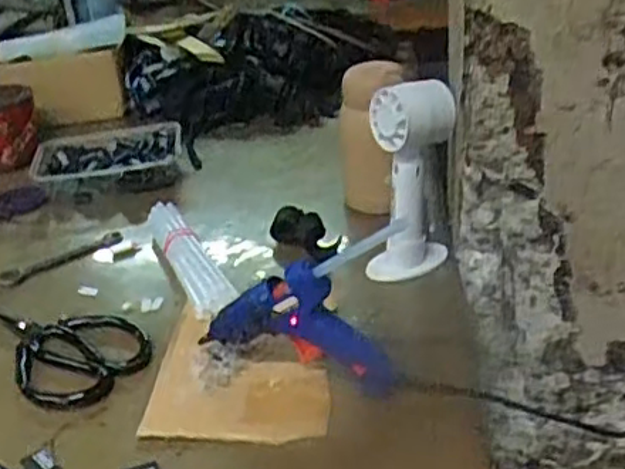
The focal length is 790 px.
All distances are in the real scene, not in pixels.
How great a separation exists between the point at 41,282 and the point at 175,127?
12.21 inches

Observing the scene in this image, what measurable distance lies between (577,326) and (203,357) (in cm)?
28.0

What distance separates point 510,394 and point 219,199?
36.9 centimetres

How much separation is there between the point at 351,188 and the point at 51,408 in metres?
0.367

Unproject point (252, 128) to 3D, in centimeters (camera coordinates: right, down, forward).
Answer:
(-8.0, -14.0, 104.2)

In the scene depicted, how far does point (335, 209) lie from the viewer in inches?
32.34

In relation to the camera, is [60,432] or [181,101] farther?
[181,101]

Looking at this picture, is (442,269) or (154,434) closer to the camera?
(154,434)

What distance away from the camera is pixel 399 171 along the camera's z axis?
670mm

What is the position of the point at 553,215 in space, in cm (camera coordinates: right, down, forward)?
(16.8, -1.4, 58.0)

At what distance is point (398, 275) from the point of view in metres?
0.684

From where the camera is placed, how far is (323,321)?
53.2 centimetres

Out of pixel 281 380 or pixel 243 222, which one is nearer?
pixel 281 380

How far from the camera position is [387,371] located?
549 millimetres

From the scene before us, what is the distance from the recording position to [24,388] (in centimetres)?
59.3

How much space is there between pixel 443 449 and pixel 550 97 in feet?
0.777

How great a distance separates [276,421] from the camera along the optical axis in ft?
1.787

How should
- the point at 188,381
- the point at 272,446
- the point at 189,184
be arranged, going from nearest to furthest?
the point at 272,446, the point at 188,381, the point at 189,184

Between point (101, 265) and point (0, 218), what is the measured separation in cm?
18.5

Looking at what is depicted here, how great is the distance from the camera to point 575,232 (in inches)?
22.89

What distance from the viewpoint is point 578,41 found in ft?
1.677

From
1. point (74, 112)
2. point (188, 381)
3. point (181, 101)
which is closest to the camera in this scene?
point (188, 381)

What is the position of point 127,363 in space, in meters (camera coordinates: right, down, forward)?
(-0.143, 0.100, 0.603)
